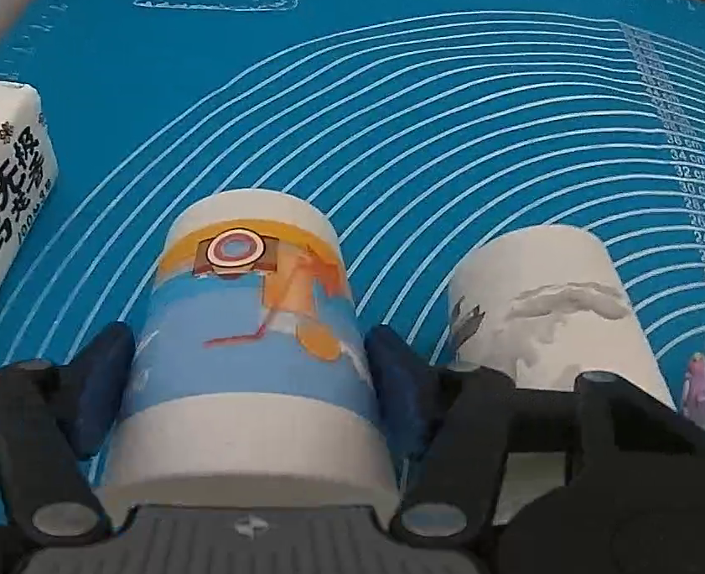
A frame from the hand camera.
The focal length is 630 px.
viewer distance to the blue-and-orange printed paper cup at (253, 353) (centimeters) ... 11
